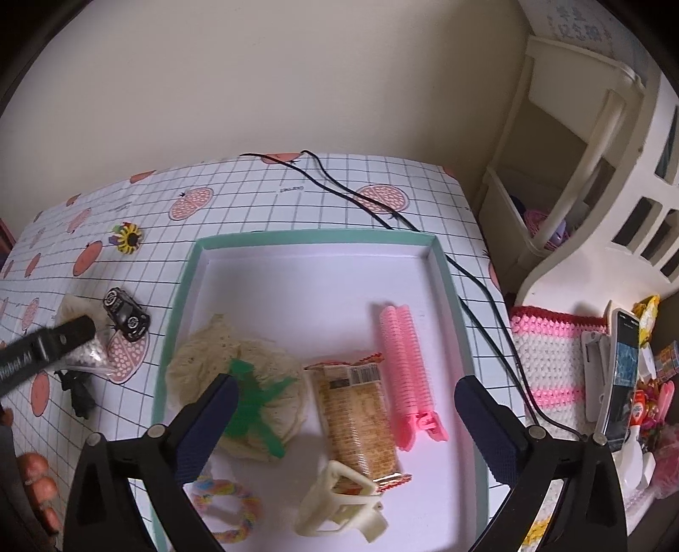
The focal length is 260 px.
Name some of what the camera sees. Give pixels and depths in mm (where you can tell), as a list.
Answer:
- pastel braided ring [225,505]
- pink hair roller clip [403,365]: 172 mm
- teal-rimmed white tray [323,238]: 233 mm
- green star [255,399]: 151 mm
- pink-and-white crochet cloth [548,353]: 212 mm
- phone [624,370]

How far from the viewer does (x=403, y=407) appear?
16.0 centimetres

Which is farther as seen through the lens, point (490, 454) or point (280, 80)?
point (280, 80)

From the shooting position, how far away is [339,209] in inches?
11.50

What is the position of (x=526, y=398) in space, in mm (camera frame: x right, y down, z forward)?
(164, 88, 180)

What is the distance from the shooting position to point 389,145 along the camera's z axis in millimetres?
386

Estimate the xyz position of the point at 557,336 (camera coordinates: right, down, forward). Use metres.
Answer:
(0.240, 0.041, 0.220)

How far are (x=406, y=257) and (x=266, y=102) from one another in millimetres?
340

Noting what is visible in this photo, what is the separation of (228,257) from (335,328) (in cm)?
13.0

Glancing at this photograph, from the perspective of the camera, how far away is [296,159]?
349 millimetres

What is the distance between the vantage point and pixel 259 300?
220 millimetres

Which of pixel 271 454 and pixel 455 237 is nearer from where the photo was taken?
pixel 271 454

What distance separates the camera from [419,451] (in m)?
0.162

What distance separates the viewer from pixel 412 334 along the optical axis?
18.4 cm

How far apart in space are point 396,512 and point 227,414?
0.141 metres

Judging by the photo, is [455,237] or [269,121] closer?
[455,237]

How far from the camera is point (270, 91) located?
11.97 inches

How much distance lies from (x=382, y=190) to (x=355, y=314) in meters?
0.186
